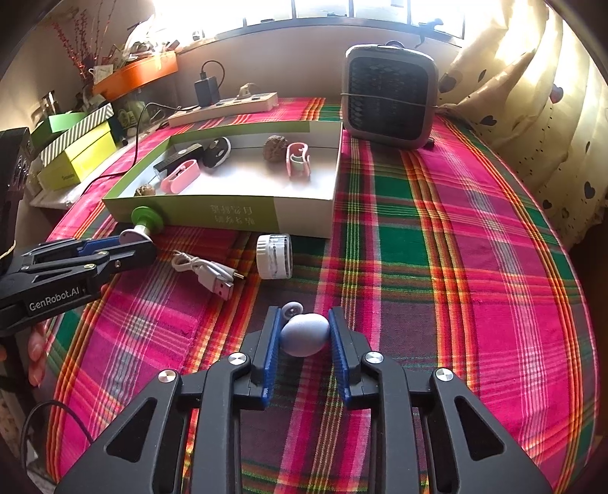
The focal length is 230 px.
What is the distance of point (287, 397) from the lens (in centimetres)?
10.2

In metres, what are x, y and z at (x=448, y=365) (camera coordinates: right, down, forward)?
(0.082, 0.062, 0.103)

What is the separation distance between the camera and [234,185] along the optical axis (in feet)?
0.71

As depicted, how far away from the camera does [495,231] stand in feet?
0.53

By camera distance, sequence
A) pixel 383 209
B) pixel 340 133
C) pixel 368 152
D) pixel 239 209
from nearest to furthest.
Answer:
pixel 239 209 < pixel 383 209 < pixel 340 133 < pixel 368 152

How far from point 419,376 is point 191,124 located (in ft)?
1.82

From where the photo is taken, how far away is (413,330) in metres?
0.12

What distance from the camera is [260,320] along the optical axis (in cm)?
13.0

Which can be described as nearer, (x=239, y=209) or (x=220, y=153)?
(x=239, y=209)

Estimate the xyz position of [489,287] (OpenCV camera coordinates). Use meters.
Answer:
(0.136, 0.024, 0.129)

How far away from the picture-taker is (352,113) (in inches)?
9.67

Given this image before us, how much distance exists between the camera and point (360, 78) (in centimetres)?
20.9

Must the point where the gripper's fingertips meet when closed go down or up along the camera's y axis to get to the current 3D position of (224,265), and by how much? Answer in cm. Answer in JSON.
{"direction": "up", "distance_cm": 3.0}

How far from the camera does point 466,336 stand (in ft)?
0.36

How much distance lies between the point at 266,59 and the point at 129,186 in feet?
1.60

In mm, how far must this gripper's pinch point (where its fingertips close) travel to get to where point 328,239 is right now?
63

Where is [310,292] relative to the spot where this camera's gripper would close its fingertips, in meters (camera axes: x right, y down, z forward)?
(0.004, -0.014, 0.011)

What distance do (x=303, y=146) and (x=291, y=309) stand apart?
0.576 feet

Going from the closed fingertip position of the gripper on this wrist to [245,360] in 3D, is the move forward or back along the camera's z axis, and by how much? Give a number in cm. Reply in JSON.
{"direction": "back", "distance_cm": 5.2}

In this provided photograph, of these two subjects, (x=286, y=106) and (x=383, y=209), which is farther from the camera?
(x=286, y=106)

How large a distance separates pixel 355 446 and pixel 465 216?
202 mm

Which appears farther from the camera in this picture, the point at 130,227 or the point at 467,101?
the point at 467,101

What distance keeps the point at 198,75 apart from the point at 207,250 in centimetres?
64.7

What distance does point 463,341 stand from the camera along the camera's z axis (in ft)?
0.36

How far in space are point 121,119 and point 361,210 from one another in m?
0.74

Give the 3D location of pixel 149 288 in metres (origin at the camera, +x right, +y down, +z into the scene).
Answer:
(-0.114, 0.025, 0.148)

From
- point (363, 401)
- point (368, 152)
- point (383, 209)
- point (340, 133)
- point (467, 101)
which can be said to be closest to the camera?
point (363, 401)
